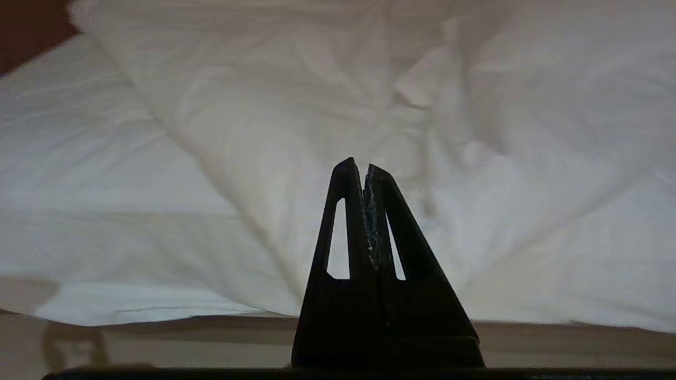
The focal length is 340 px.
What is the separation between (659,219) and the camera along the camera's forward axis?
1.414 feet

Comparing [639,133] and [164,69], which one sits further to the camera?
[164,69]

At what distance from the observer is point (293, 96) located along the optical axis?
0.460m

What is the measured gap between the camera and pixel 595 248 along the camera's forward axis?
1.466ft

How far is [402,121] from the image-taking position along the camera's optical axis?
0.495 metres

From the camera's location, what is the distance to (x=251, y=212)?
38.8 centimetres

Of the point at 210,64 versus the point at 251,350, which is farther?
the point at 251,350

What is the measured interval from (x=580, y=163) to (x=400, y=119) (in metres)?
0.229

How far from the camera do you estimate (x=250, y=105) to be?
0.431m

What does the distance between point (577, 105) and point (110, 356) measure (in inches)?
42.25

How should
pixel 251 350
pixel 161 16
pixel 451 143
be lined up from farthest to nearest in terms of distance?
1. pixel 251 350
2. pixel 161 16
3. pixel 451 143

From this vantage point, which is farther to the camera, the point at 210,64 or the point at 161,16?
the point at 161,16

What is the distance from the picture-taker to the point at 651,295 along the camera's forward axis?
47.5cm

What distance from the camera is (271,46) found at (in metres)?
0.560

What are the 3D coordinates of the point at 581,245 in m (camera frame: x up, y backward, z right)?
(-0.071, -0.445, 0.318)

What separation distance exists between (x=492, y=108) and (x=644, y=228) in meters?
0.249

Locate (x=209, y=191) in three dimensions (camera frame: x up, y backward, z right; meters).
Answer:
(-0.001, -0.453, -0.170)

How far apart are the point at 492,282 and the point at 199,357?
0.696 meters

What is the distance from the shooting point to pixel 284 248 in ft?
1.201

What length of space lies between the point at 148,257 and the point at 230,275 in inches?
5.11

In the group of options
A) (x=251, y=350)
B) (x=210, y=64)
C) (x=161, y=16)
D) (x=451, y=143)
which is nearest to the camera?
(x=451, y=143)

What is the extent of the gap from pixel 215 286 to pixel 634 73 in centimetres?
67.7

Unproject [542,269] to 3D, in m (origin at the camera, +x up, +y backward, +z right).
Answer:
(-0.109, -0.469, 0.281)
